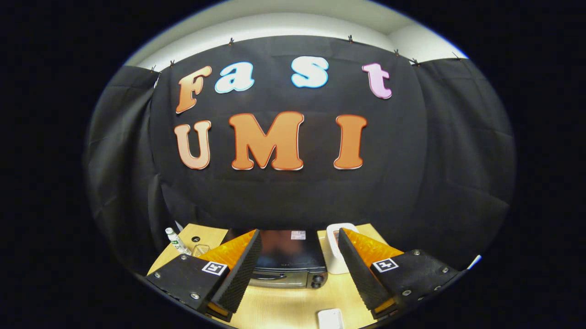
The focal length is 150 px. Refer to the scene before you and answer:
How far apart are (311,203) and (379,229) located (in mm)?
506

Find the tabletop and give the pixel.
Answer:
(293, 306)

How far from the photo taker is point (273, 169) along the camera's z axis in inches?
27.40

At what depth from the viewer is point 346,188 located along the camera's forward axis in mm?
723

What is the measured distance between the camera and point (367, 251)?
0.286ft

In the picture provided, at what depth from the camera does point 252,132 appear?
653 mm

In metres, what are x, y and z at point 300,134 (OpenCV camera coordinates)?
(0.014, -0.190, 0.662)

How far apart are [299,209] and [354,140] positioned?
1.582 ft

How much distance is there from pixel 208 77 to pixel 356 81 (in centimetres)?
82.5

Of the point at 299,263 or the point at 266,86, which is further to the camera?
the point at 266,86

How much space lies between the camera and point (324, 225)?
30.19 inches

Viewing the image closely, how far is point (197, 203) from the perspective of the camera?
752 millimetres

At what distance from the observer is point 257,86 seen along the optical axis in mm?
613

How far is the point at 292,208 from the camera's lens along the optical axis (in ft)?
2.438

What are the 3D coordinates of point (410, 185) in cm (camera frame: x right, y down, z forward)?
(68.0, 10.1, 70.8)

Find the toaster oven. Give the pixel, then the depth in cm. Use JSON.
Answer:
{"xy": [288, 262], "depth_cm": 31.8}

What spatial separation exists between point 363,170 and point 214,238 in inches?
33.40

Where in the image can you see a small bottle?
(176,241)

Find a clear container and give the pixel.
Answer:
(200, 250)

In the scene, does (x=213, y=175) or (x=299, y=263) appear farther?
(x=213, y=175)

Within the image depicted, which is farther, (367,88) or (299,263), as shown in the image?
(367,88)
